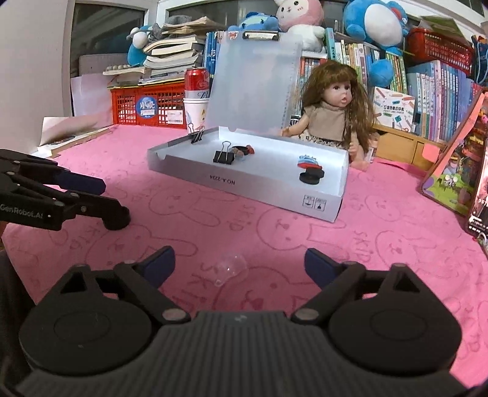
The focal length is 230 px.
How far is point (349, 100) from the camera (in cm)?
42.0
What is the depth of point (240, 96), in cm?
54.3
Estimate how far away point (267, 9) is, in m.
0.63
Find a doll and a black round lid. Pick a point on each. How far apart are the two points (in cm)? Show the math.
Doll: at (338, 117), depth ≈ 44.8 cm
Black round lid: at (307, 178), depth ≈ 34.5 cm
Offset across the image ≈ 18.0 cm
Depth offset = 44.8 - 34.5 = 10.3 cm
Straight-line distance = sqrt(offset across the image^2 + depth offset^2) = sqrt(18.0^2 + 10.3^2) = 20.7 cm
